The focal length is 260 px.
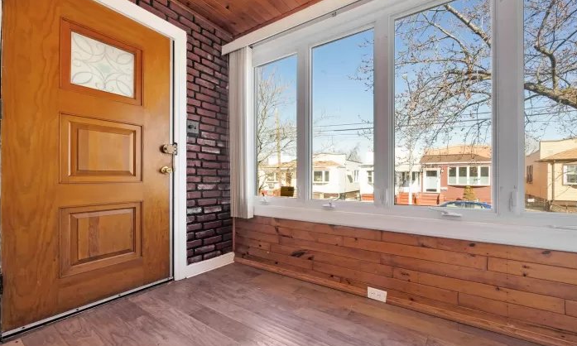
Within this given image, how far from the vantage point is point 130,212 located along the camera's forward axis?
1909 millimetres

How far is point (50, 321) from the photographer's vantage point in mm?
1518

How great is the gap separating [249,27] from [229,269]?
2373 millimetres

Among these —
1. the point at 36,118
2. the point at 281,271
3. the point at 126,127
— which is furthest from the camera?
the point at 281,271

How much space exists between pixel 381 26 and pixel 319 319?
6.77 feet

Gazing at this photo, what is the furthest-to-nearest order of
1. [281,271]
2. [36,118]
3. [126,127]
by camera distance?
[281,271], [126,127], [36,118]

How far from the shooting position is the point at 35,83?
147cm

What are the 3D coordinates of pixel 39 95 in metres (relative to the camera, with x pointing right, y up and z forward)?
(-1.45, 0.45, 1.48)

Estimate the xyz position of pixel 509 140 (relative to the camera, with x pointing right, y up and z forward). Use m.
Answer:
(1.27, 0.19, 1.55)

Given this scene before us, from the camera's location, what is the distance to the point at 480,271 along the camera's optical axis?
161cm

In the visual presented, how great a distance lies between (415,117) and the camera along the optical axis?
1849mm

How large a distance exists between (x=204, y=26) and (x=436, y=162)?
7.62 ft

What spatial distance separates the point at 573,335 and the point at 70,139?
3046 mm

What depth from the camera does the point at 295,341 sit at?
1424mm

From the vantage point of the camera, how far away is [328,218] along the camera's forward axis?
2134 mm

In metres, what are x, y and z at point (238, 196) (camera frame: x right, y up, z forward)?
(-0.49, -0.23, 2.55)

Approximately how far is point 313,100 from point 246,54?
825 mm

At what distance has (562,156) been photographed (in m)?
1.47

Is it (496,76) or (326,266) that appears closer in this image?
(496,76)

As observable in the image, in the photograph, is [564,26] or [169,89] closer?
[564,26]

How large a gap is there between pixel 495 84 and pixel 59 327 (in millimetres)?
2931

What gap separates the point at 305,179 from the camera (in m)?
2.30

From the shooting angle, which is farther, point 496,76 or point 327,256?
point 327,256
